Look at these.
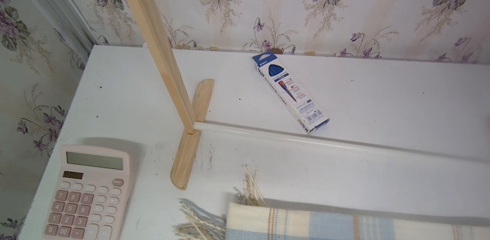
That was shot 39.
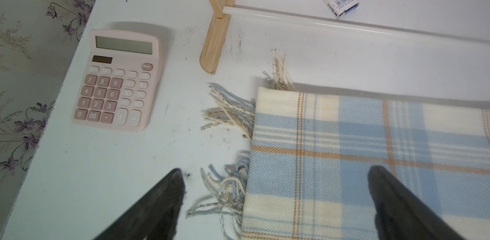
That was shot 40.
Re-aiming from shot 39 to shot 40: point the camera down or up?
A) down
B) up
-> A) down
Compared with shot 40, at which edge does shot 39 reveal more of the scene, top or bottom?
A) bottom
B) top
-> B) top
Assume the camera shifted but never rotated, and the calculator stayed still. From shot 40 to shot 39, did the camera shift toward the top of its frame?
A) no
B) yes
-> B) yes
